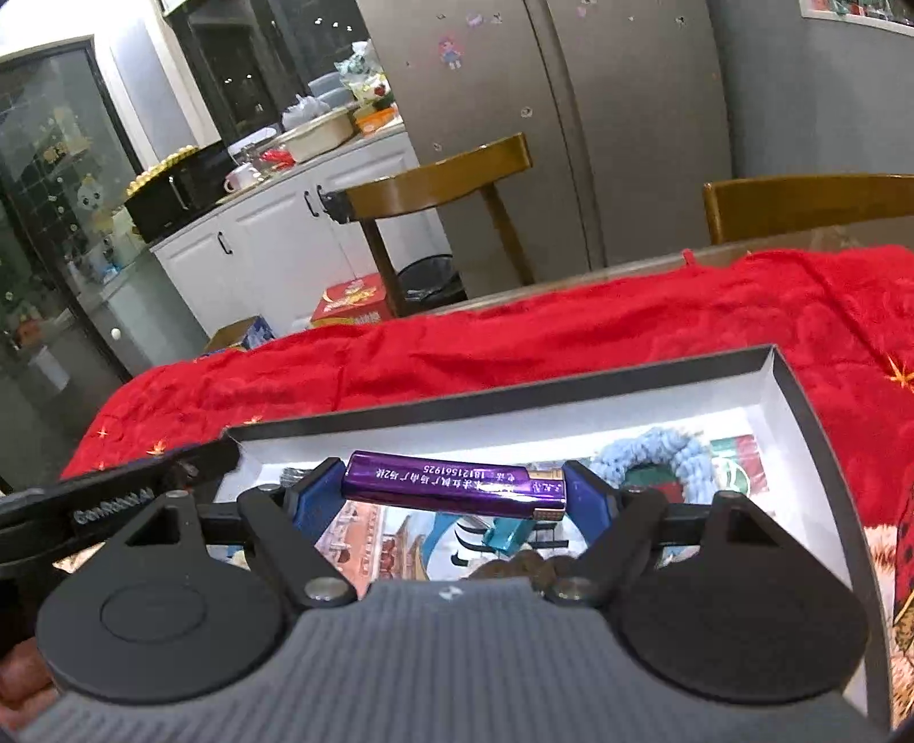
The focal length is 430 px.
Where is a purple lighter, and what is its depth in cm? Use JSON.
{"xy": [509, 491], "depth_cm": 12.7}
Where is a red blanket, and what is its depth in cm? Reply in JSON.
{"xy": [772, 298], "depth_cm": 22.5}
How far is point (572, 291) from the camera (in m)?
0.30
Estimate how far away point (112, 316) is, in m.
1.54
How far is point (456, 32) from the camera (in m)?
0.83
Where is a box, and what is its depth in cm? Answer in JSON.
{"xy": [360, 300], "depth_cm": 156.1}
